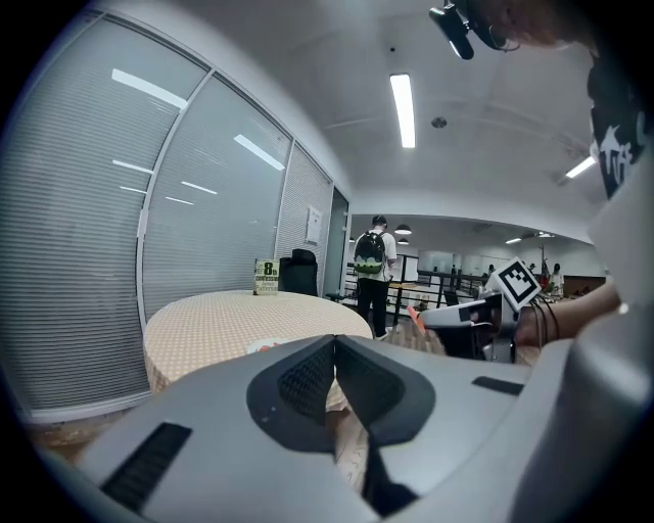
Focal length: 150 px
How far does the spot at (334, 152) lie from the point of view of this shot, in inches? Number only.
96.1
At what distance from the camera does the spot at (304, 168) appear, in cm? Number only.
177.6
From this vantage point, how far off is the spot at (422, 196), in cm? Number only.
273.0
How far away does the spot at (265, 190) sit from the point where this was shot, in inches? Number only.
51.3
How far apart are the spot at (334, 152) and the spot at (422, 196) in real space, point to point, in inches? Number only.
76.2
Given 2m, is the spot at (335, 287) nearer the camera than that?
no
